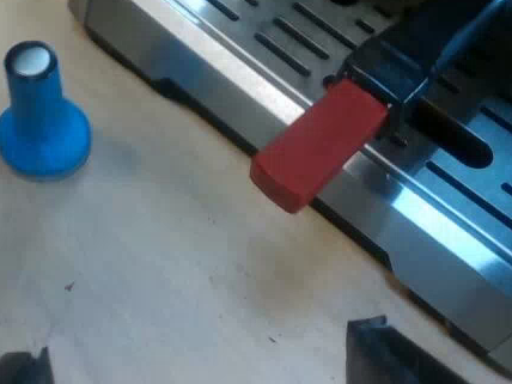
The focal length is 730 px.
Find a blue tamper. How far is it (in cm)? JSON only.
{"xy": [41, 117], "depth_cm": 36.5}
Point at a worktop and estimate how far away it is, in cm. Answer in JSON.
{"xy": [146, 285], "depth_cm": 37.1}
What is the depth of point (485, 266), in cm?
32.9
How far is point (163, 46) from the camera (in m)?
0.391
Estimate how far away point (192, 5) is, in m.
0.387
